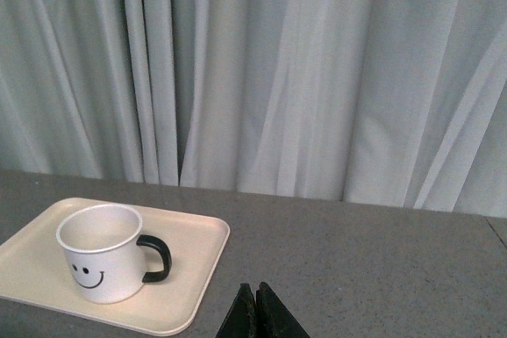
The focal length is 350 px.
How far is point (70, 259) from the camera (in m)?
0.376
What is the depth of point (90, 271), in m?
0.378
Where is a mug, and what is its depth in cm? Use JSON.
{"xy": [100, 237], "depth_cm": 44.2}
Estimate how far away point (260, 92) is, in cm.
52.1
